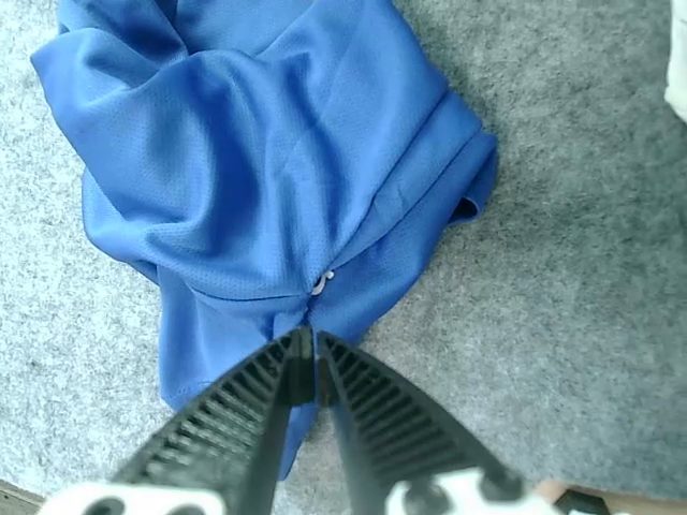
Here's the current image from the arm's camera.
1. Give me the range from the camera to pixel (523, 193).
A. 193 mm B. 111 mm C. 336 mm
A.
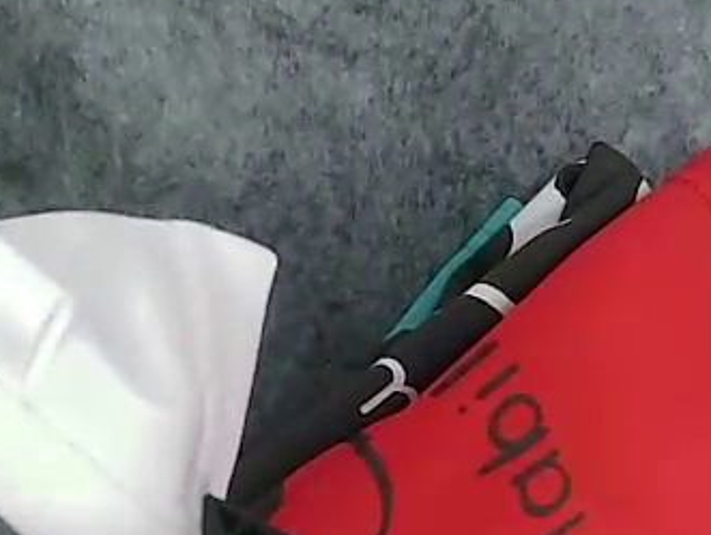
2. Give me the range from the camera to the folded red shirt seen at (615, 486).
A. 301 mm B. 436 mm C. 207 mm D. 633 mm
C.
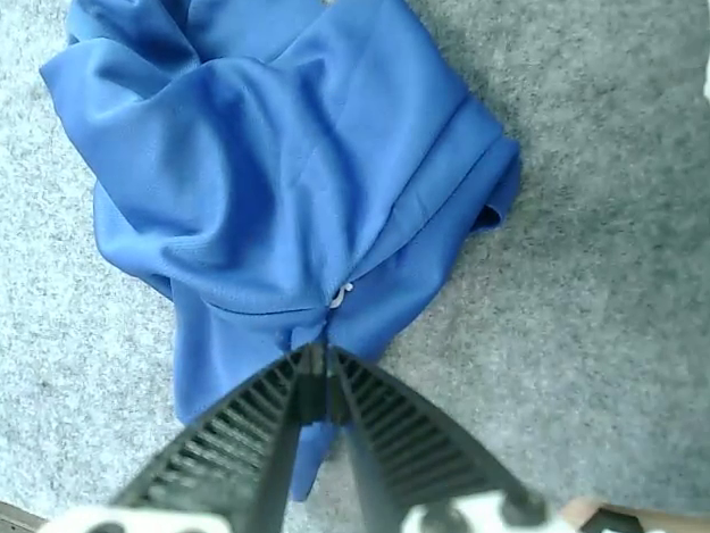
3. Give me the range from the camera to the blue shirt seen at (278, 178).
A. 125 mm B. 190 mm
B.
